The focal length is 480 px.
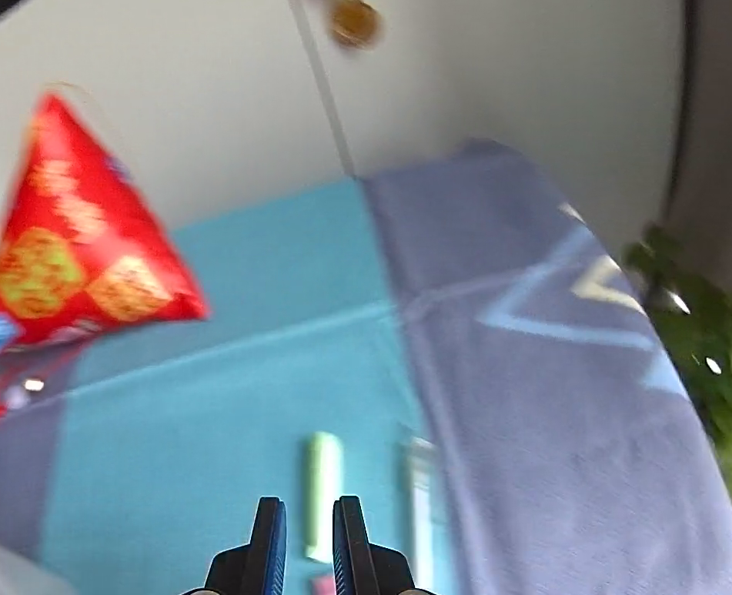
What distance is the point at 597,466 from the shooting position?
204mm

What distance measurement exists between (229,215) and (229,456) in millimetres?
256

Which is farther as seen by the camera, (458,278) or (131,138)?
(131,138)

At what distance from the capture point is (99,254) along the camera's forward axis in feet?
0.944

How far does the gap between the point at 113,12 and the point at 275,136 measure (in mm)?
270

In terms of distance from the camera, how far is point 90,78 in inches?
18.92

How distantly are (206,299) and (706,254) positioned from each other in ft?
2.678

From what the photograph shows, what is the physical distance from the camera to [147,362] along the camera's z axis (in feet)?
1.030

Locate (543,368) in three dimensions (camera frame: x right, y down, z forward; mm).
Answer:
(99, 36, 250)

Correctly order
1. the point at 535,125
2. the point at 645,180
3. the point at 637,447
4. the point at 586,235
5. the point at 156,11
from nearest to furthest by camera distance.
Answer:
the point at 637,447 → the point at 586,235 → the point at 156,11 → the point at 535,125 → the point at 645,180

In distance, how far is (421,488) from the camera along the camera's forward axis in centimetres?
21.5

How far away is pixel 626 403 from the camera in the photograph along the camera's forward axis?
0.735 ft

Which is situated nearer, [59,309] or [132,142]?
[59,309]

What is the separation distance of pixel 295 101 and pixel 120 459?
47.1 centimetres

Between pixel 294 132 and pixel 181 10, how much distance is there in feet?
0.719

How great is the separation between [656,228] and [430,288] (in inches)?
15.39

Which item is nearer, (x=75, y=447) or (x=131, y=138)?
(x=75, y=447)

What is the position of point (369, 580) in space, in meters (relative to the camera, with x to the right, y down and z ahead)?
(0.002, 0.052, 0.076)

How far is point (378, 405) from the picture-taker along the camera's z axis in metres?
0.255

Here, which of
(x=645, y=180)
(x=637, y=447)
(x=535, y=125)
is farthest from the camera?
(x=645, y=180)

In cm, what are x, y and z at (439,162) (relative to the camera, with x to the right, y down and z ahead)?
(6.9, -12.7, 42.6)

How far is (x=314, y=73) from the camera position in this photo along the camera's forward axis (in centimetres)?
54.2

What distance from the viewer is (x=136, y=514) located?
229 mm
